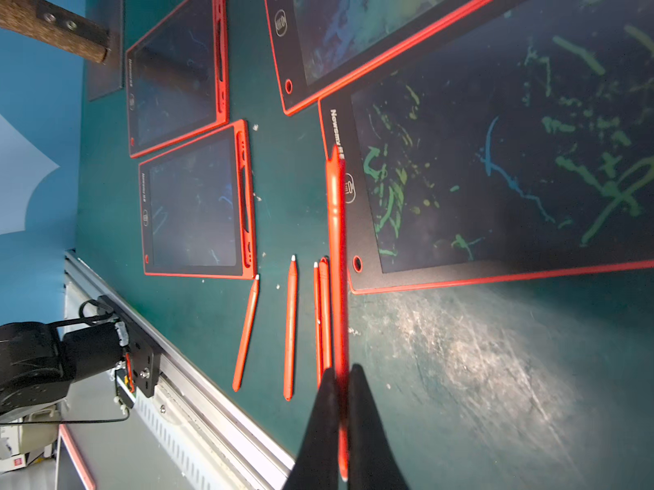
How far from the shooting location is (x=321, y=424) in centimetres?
7.6

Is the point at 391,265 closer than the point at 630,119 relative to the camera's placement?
No

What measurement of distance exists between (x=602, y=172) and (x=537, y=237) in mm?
38

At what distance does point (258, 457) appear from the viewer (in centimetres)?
28.2

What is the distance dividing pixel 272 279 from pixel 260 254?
0.026m

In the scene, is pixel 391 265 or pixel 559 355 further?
pixel 391 265

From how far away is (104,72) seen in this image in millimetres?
456

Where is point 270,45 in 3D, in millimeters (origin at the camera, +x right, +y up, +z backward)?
(-51, 169, -243)

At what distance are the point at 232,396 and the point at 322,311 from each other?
0.158m

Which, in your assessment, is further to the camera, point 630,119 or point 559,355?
point 559,355

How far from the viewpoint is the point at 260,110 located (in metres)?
0.255

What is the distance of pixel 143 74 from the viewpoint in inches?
14.84

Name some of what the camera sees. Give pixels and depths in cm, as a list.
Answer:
- spare styluses [290,331]: 24.3 cm
- red stylus [337,254]: 8.3 cm

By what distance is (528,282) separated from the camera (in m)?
0.145

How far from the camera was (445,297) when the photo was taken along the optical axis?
171mm

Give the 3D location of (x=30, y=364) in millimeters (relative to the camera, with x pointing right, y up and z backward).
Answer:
(-336, -126, -334)

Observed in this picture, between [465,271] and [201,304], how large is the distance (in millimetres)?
284

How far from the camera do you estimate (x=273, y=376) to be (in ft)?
0.866
